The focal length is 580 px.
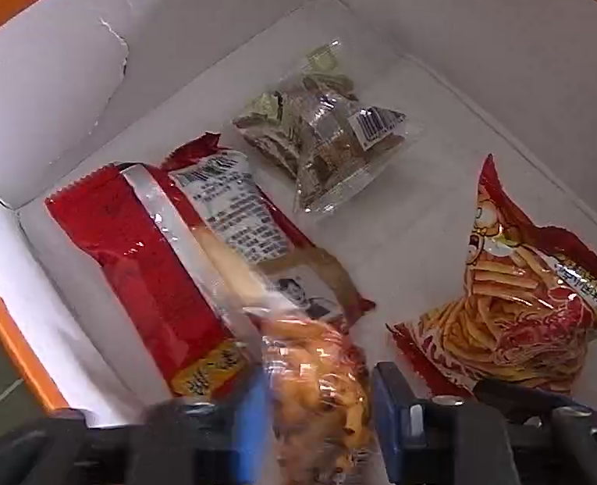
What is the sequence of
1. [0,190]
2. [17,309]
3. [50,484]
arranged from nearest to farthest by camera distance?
[50,484]
[17,309]
[0,190]

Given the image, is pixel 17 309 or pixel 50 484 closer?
pixel 50 484

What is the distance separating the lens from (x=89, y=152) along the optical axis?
0.876 ft

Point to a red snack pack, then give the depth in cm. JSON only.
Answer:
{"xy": [145, 265], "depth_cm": 22.6}

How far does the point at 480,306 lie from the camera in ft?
0.60

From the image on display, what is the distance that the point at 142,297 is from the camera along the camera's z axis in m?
0.22

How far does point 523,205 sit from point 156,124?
0.593ft

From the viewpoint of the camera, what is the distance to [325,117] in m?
0.24

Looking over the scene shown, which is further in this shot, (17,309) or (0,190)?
(0,190)

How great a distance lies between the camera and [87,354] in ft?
0.70

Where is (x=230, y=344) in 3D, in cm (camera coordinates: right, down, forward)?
(-2.6, 3.8, 21.5)

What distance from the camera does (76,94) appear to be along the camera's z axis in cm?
23.3

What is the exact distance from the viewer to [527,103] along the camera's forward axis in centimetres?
24.5

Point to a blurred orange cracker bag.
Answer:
(325, 405)

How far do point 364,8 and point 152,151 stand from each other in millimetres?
134

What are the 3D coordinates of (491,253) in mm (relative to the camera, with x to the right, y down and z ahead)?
(63, 4, 184)

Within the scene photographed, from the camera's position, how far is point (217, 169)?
24.7cm

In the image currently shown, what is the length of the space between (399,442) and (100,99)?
0.683 ft

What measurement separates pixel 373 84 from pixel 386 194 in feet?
0.20
